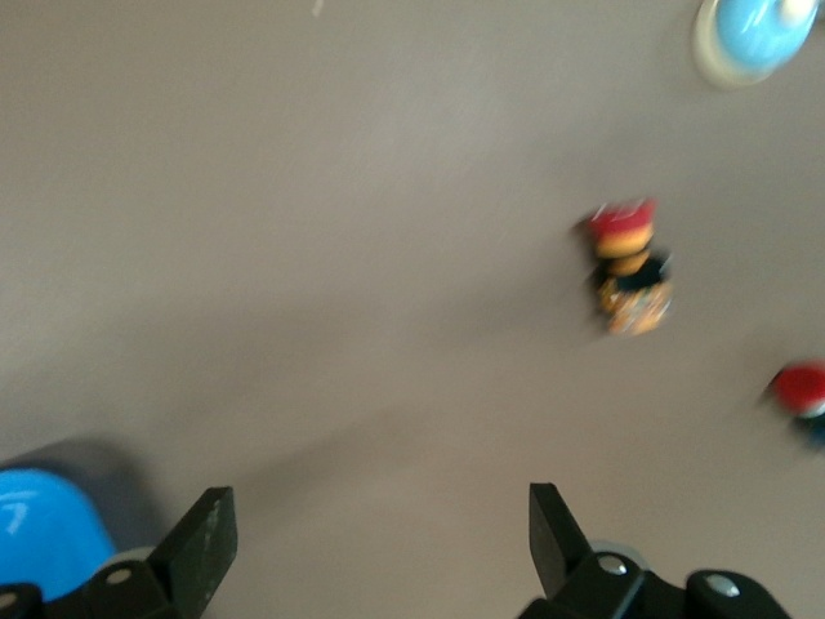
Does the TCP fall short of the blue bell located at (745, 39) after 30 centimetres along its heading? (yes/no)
no
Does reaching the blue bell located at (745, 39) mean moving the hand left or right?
right
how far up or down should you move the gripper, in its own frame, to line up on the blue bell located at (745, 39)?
20.8 centimetres up
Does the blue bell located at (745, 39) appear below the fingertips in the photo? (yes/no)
no
